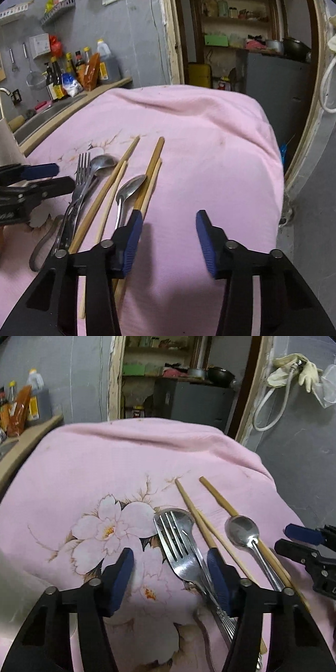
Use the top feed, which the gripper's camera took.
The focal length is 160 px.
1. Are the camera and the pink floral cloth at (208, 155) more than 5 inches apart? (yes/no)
yes
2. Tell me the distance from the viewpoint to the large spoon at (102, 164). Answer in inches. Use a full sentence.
The camera sees the large spoon at (102, 164) at a depth of 8.0 inches.
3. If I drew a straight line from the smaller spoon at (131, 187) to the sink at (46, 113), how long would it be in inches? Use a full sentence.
In the real scene, the smaller spoon at (131, 187) and the sink at (46, 113) are separated by 34.2 inches, point to point.
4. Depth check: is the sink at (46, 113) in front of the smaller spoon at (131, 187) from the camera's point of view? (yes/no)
no
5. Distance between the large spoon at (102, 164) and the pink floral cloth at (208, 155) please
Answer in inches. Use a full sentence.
A straight line from the large spoon at (102, 164) to the pink floral cloth at (208, 155) would be 5.5 inches long.
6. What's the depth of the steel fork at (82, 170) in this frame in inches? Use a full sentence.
From the look of it, the steel fork at (82, 170) is 7.8 inches from the camera.
